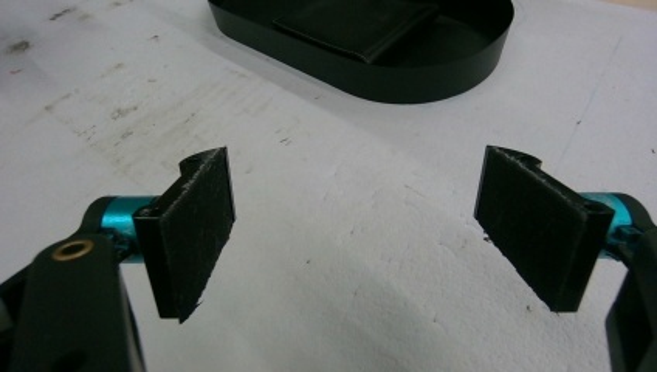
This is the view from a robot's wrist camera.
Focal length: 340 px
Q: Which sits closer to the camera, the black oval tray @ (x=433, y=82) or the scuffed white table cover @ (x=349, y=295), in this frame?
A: the scuffed white table cover
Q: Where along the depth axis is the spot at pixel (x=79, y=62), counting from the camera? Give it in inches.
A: 12.8 in
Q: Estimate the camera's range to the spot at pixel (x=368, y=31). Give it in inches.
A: 10.3 in
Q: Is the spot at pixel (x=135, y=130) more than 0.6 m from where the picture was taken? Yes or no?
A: no
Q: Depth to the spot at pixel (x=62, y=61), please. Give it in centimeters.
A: 33.1 cm
